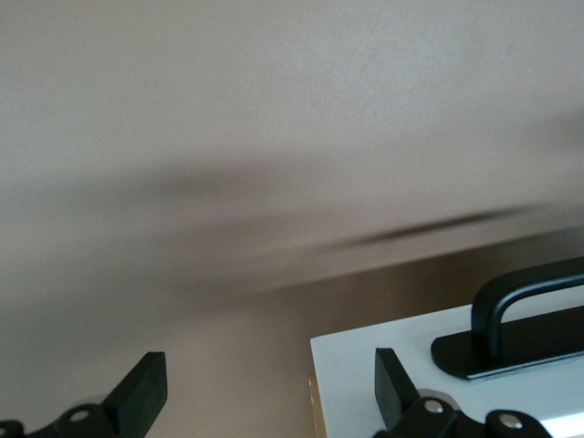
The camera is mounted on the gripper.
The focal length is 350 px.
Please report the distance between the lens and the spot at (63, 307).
11.7 inches
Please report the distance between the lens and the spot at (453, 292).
12.8 inches
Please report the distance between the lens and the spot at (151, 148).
10.6 inches
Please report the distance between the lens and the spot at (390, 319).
12.9 inches
